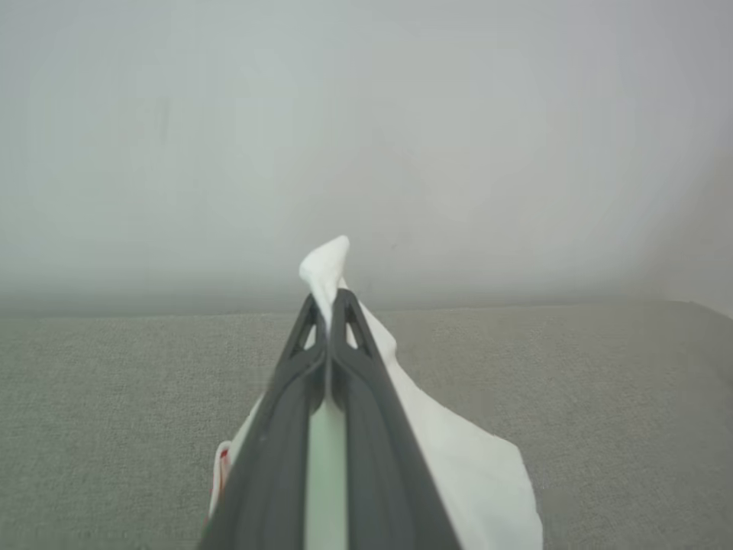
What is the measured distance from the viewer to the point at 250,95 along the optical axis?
1.038ft

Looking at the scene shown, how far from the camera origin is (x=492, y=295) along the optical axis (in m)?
0.61

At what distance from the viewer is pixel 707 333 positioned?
48.7cm

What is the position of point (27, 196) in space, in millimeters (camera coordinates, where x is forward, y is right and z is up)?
(304, -314, 74)

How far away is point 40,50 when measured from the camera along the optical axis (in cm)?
24.4

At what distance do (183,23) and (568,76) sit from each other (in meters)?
0.37

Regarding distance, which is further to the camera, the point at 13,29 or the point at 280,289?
the point at 280,289

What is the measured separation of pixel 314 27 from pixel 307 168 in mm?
122

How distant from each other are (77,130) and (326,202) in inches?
9.46

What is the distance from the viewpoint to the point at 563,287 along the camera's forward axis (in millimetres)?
656

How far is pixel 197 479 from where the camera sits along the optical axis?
0.20 metres

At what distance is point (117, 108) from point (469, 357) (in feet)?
1.23

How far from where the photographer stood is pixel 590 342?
40.8 cm

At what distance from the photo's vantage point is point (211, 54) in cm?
28.6

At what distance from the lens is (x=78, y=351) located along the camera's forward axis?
0.26 m

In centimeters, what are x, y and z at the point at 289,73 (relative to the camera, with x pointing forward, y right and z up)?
(31.5, -6.6, 17.3)

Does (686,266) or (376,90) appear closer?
(376,90)

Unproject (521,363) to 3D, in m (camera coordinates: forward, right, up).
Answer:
(0.357, 0.144, -0.083)

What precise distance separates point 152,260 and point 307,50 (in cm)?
26.8

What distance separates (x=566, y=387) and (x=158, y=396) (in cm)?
34.1

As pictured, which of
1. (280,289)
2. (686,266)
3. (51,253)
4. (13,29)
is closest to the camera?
(13,29)

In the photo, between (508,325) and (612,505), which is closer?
(612,505)

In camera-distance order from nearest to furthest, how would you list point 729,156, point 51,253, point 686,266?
point 51,253
point 729,156
point 686,266
